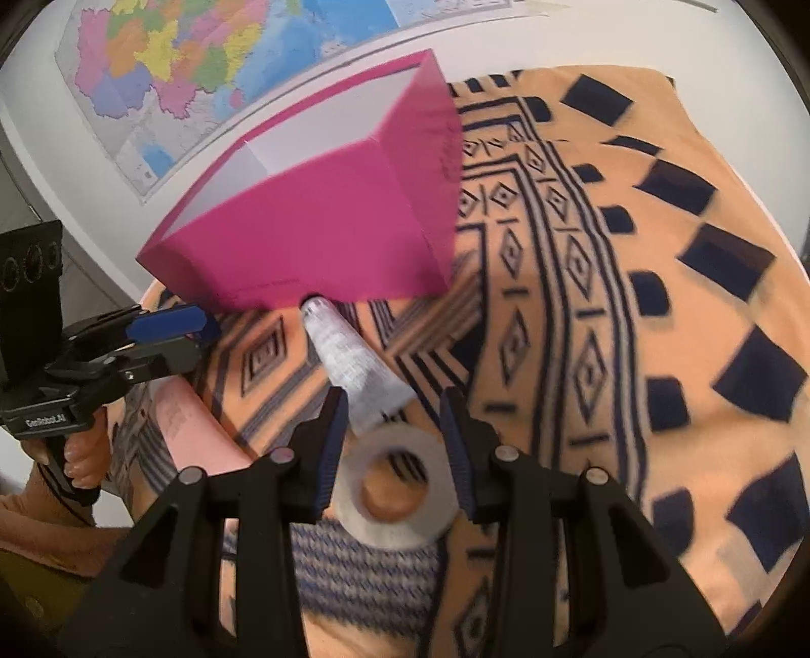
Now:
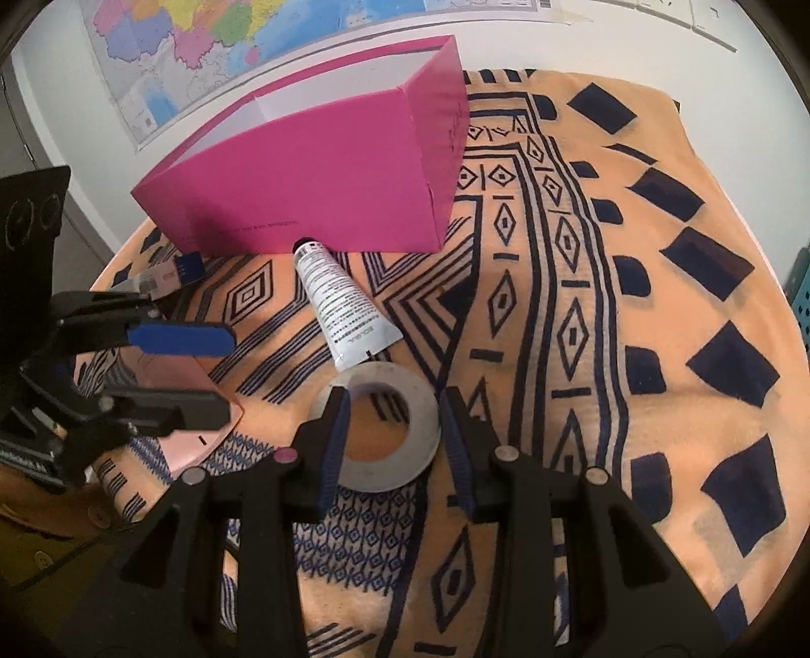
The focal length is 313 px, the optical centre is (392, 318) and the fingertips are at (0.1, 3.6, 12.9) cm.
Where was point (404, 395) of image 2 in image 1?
[421, 455]
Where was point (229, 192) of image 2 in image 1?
[227, 257]
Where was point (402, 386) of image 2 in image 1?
[419, 447]
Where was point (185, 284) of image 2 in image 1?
[202, 348]
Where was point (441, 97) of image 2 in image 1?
[428, 116]
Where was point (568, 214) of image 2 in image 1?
[577, 230]
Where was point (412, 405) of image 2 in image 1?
[429, 465]
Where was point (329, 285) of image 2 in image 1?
[338, 346]
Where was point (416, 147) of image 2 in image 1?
[402, 194]
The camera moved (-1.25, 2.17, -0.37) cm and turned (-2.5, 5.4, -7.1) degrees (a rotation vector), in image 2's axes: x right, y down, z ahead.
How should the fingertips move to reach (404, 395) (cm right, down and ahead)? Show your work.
Same point in image 1: (421, 455)
Lens distortion: too large to triangulate
Depth by eye ≈ 13.1 cm
Right of the camera = (x - centre x) * depth / focal length = (404 - 392) * 13.1 / 313 = 0.5 cm
Down from the camera = (y - centre y) * depth / focal length = (395 - 318) * 13.1 / 313 = 3.2 cm
From the fingertips = (right, down, depth) - fingertips = (0.5, 3.2, 13.1) - (0.1, 3.6, 12.9) = (0.4, -0.4, 0.2) cm
Between the fingers? yes
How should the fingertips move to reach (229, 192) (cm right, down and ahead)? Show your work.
Same point in image 1: (227, 257)
Lens distortion: too large to triangulate
Depth by eye ≈ 18.6 cm
Right of the camera ≈ -11.5 cm
Down from the camera ≈ -8.9 cm
From the fingertips = (right, down, depth) - fingertips = (-11.5, -8.9, 18.6) - (0.1, 3.6, 12.9) = (-11.6, -12.5, 5.7) cm
Between the fingers? no
